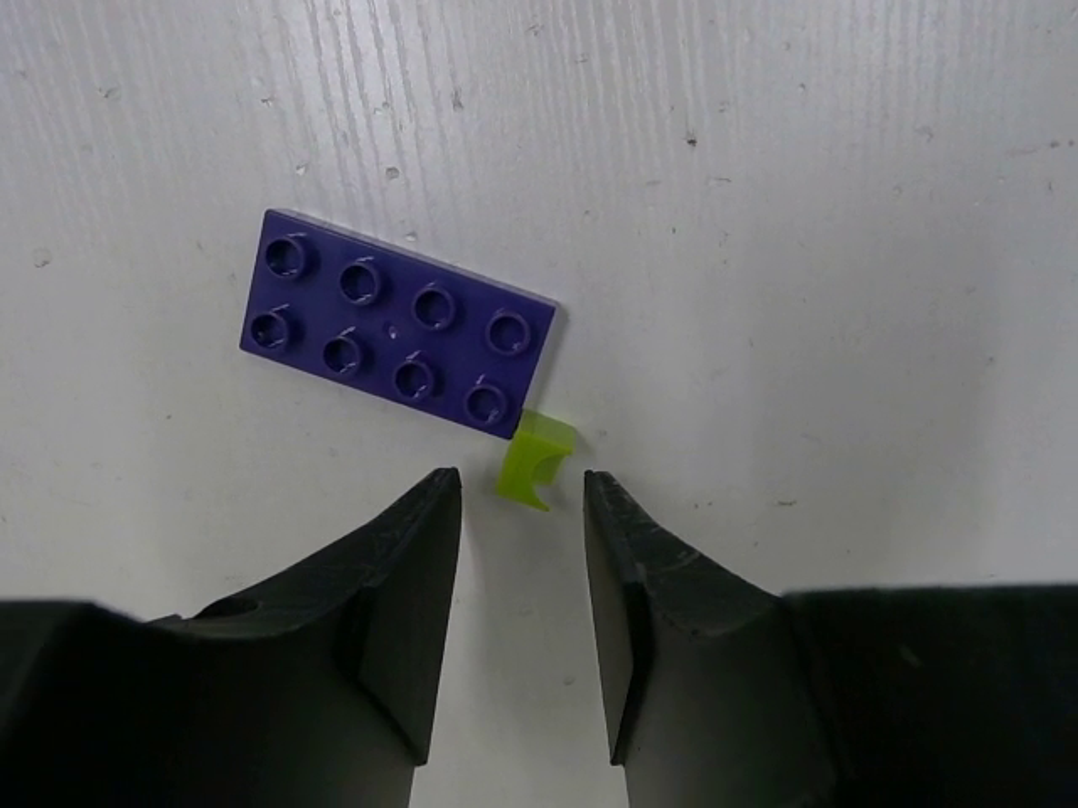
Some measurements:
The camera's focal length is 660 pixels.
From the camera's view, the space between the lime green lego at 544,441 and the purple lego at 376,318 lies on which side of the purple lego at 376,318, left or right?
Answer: right
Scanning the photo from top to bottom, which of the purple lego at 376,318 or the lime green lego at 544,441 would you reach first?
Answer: the purple lego
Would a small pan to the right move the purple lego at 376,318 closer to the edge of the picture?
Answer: yes
